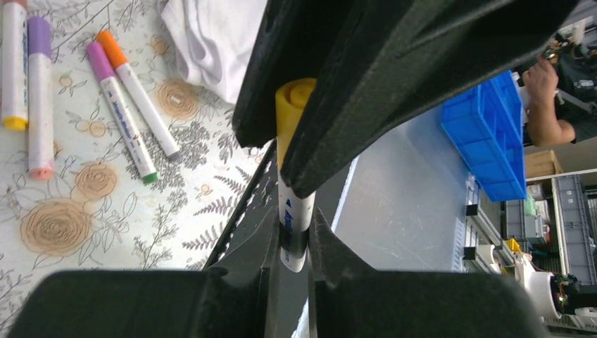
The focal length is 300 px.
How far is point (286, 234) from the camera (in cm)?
11.3
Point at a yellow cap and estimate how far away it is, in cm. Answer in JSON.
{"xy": [293, 94], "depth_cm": 6.5}
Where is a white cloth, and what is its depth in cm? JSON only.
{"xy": [212, 26], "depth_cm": 31.5}
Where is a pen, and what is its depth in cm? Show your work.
Location: (100, 63)
Opposite edges: (91, 43), (151, 183)
Size in pixels = sqrt((151 - 91)^2 + (183 - 43)^2) = 152 px
Physical size ≈ 12.4 cm
Distance = focal length * physical size / size in pixels = 300 * 12.4 / 152 = 24.5 cm
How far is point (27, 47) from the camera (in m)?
0.221
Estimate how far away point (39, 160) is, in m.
0.207
